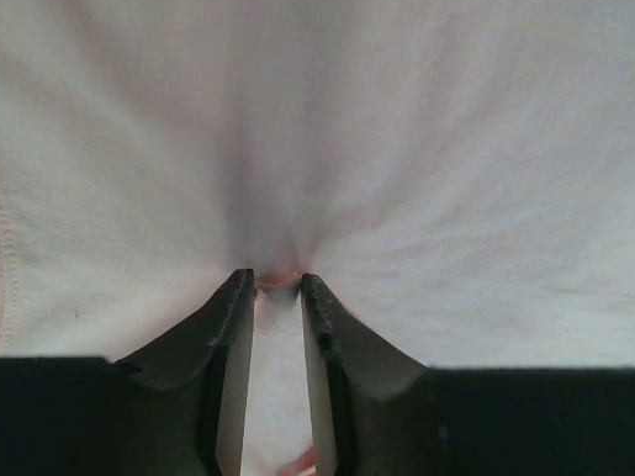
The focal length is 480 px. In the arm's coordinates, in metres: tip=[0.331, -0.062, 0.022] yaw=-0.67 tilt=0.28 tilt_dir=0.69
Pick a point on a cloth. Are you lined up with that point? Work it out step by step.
Cloth: at (421, 115)
Going straight down, the gripper lands at: (276, 260)
Error right in the image ≈ 0.039 m
Error up in the image ≈ 0.050 m
Image right, in the arm's axes = (cos(yaw), sin(yaw)) = (cos(-0.67), sin(-0.67)) = (0.784, -0.621)
Image up, in the arm's axes = (-sin(yaw), cos(yaw)) = (0.621, 0.784)
Move = error right × image right + error up × image up = 0.039 × (0.784, -0.621) + 0.050 × (0.621, 0.784) = (0.062, 0.015) m
New position = tip + move = (0.331, -0.062) + (0.062, 0.015) = (0.393, -0.047) m
Distance to move = √(0.062² + 0.015²) = 0.064 m
Lined up (within 0.02 m)? 0.064 ≥ 0.02, so no
